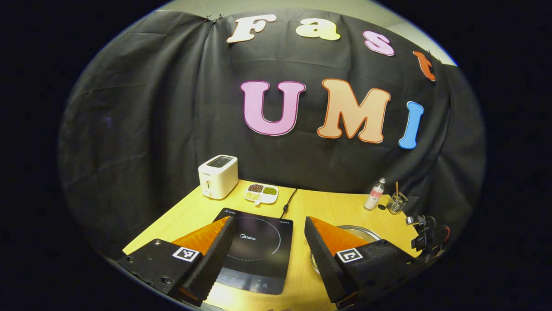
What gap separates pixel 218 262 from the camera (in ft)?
0.238

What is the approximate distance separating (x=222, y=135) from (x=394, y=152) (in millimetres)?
945

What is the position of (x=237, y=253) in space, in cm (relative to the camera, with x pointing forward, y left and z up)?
(28.6, 9.6, -28.9)

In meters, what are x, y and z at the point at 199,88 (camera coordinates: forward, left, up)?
(0.673, 0.438, 0.444)

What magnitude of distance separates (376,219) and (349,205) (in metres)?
0.168

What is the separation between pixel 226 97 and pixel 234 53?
298 mm

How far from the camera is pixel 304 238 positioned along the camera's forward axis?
0.417 m

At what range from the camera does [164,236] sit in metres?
0.305

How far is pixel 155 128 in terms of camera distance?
54.3cm

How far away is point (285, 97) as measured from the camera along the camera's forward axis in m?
0.608

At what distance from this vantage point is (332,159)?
669 millimetres

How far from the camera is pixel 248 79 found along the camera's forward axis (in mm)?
612

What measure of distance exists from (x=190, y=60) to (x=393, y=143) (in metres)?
1.245

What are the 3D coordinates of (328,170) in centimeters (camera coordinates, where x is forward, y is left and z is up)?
(69.4, -26.5, -8.2)

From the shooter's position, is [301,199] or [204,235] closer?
[204,235]

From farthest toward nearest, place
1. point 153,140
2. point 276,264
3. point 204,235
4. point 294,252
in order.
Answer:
point 153,140
point 294,252
point 276,264
point 204,235

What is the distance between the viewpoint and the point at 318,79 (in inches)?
21.56

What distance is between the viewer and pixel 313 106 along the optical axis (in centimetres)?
59.9

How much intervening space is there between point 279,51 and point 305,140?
51.7 cm

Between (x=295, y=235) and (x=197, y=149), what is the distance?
0.772 meters

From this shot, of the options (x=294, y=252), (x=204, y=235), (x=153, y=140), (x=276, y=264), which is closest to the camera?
(x=204, y=235)

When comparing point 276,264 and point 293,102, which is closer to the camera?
point 276,264

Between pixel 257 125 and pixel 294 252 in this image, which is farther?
pixel 257 125
